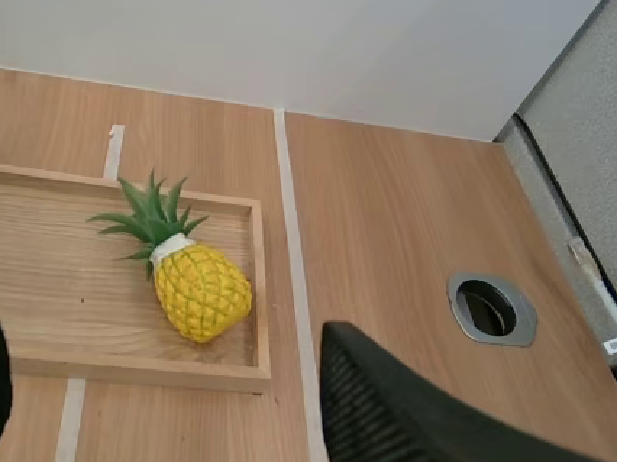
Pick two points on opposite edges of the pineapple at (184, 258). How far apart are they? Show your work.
Physical size ≈ 13.2 cm
Edges: (119, 178), (235, 321)
Apparent size = √((235 - 119)² + (321 - 178)²) = 184 px
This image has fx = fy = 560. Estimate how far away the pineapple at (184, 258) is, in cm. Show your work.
Depth = focal length · physical size / apparent size = 560 · 13.2 / 184 = 40.2 cm
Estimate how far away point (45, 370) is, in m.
0.365
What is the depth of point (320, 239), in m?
0.499
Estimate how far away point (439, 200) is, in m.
0.565
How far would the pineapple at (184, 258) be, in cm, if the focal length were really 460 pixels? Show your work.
Depth = focal length · physical size / apparent size = 460 · 13.2 / 184 = 33.0 cm
